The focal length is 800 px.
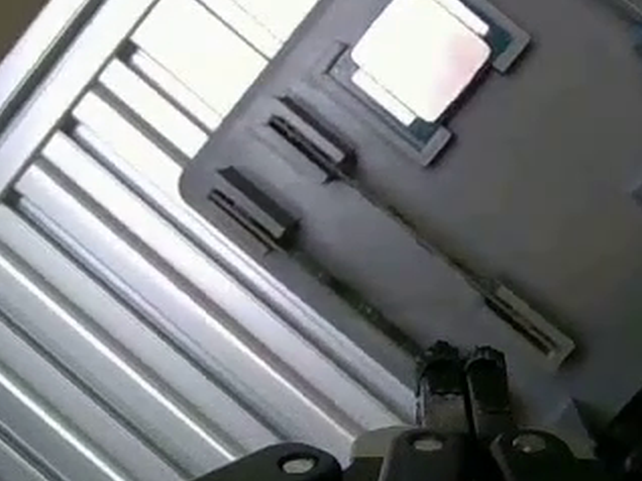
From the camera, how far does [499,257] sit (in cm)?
30.9

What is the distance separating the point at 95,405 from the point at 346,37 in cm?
18.8

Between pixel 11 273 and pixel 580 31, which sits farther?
pixel 11 273

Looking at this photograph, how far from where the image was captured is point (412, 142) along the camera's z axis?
0.987 feet

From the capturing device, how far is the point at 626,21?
0.289 m

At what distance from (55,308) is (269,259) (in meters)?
0.099

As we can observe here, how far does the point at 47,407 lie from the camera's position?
361mm

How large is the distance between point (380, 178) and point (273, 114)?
50 mm

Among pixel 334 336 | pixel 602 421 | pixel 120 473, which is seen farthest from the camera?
pixel 120 473

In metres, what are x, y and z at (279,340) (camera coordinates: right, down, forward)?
(-0.016, 0.041, 0.339)

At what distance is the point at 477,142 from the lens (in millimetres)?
304

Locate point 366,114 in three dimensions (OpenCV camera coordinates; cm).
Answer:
(1.7, -4.8, 30.1)

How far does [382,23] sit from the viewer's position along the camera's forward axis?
0.955 feet

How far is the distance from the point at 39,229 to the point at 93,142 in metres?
0.045

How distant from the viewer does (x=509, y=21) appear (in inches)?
11.29

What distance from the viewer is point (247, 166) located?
322 millimetres

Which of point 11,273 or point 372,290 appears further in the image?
point 11,273

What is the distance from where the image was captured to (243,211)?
0.987ft

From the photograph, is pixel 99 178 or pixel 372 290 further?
pixel 99 178

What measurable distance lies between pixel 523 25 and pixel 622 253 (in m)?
0.096

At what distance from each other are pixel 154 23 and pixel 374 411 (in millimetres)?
184

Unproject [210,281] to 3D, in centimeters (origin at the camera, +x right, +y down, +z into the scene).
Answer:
(-4.5, 1.7, 34.1)

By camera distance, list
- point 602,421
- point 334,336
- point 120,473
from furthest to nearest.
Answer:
1. point 120,473
2. point 334,336
3. point 602,421
